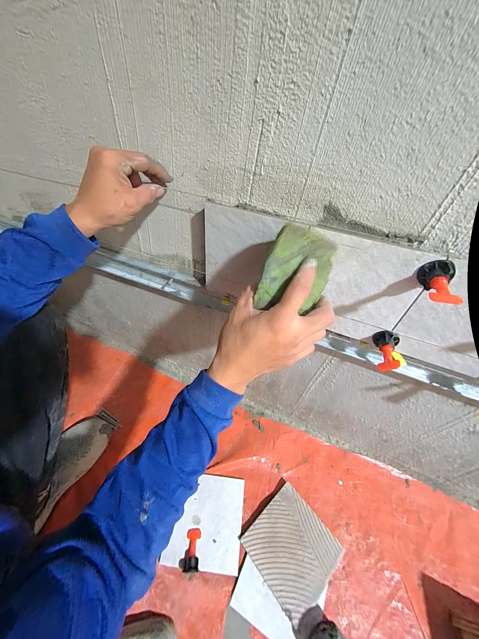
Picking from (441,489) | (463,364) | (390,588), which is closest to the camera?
(463,364)

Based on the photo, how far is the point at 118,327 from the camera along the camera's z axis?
28.60 inches

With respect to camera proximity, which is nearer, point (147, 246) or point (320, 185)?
point (320, 185)

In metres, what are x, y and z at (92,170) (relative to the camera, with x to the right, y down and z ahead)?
(-0.171, -0.174, 0.264)

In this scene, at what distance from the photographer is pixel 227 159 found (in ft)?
0.956

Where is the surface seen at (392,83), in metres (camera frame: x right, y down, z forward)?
(0.135, -0.208, 0.200)

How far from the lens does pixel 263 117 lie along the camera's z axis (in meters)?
0.250

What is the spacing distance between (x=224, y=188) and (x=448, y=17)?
0.233 metres

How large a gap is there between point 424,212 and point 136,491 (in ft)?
1.372

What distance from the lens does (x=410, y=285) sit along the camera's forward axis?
27.4cm

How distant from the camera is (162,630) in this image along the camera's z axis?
356mm

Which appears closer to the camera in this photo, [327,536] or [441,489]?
[327,536]

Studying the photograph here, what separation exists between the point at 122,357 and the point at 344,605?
784 millimetres

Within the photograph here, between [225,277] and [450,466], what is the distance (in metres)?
0.618

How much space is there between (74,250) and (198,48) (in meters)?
0.266

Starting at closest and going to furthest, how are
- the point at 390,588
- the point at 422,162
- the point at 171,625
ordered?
the point at 422,162 < the point at 171,625 < the point at 390,588

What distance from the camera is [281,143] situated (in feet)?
0.846

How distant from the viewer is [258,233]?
0.311 meters

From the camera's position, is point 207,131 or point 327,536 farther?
point 327,536

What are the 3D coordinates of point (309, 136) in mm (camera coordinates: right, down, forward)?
(76, -197, 244)

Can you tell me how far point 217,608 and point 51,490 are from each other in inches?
14.86

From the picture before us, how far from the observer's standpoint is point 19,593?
170mm

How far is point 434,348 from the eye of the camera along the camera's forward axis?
0.311 meters
